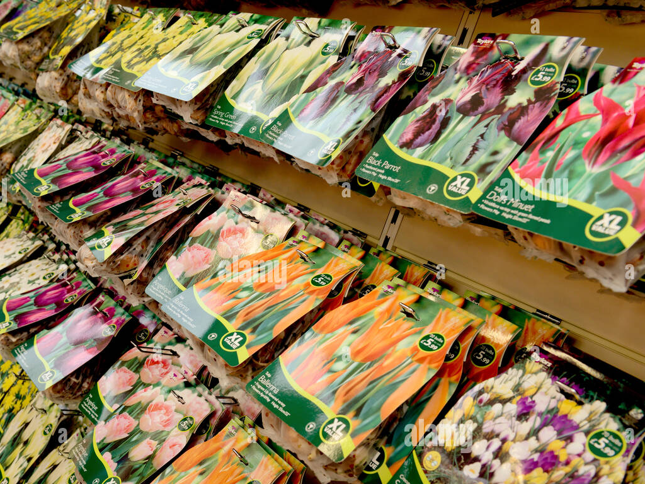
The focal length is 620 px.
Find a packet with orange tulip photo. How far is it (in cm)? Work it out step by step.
Position in the image: (359, 366)
Edge pixels: (280, 417), (452, 307)
Size in the image = √((452 - 280)² + (417 - 307)²) = 204 px
True size ≈ 17.4 cm
Depth = focal length · true size / size in the image = 620 · 17.4 / 204 = 52.9 cm
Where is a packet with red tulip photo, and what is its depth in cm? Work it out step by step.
Position in the image: (470, 119)
Edge pixels: (392, 188), (570, 37)
Size in the image = √((570 - 392)² + (188 - 37)²) = 233 px
True size ≈ 18.6 cm
Depth = focal length · true size / size in the image = 620 · 18.6 / 233 = 49.5 cm
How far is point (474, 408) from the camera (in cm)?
48.1
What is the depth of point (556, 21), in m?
0.552
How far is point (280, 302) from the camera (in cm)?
60.2
